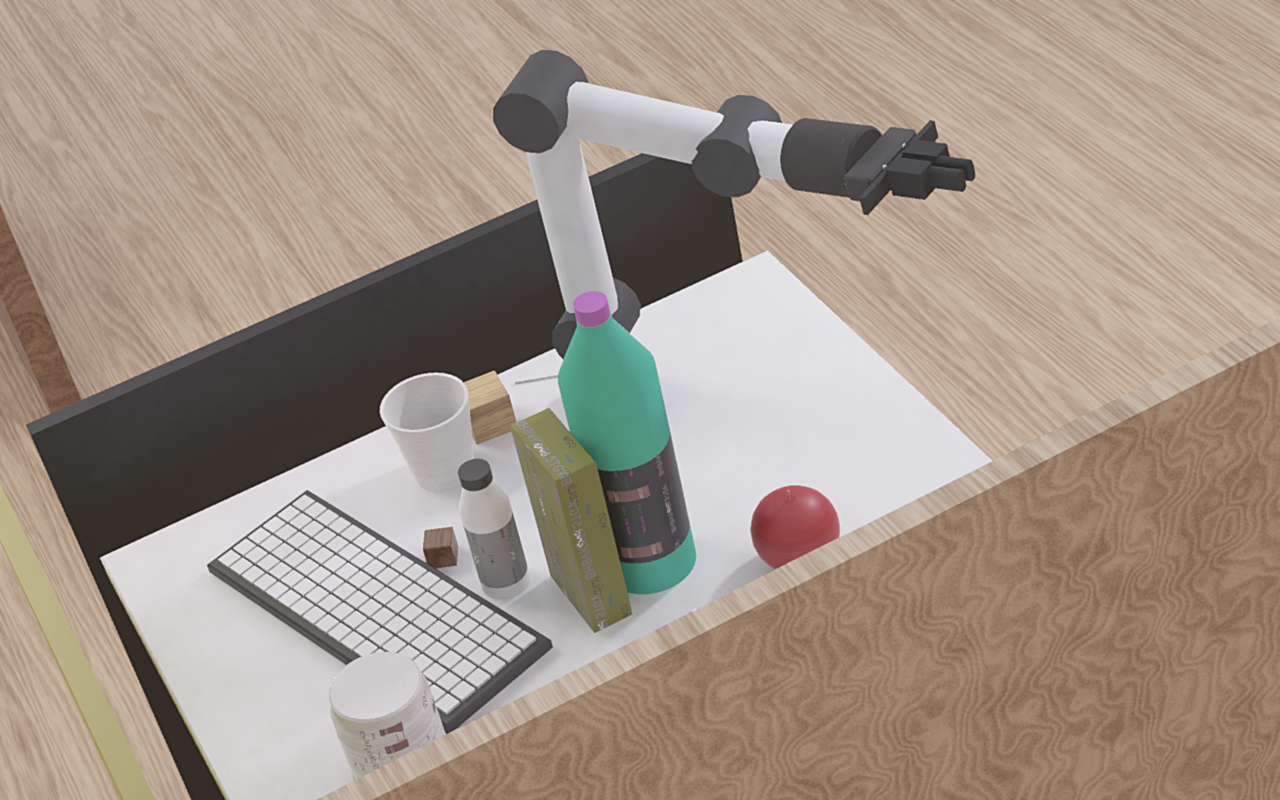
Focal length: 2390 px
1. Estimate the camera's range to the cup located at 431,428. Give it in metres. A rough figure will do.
From the viewpoint of this photo, the cup located at 431,428 is 2.3 m away.
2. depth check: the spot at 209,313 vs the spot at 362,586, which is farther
Looking at the spot at 209,313 and the spot at 362,586, the one further back is the spot at 209,313.
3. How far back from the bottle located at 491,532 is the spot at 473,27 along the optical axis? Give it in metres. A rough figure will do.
The range offset of the spot at 473,27 beyond the bottle located at 491,532 is 2.1 m.
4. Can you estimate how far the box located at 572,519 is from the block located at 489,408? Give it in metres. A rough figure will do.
The block located at 489,408 and the box located at 572,519 are 0.3 m apart.
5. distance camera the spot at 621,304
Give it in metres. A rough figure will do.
Relative to the camera, the spot at 621,304 sits at a depth of 2.4 m.
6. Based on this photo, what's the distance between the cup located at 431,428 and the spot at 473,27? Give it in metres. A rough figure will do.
A straight line from the cup located at 431,428 to the spot at 473,27 would be 2.1 m long.
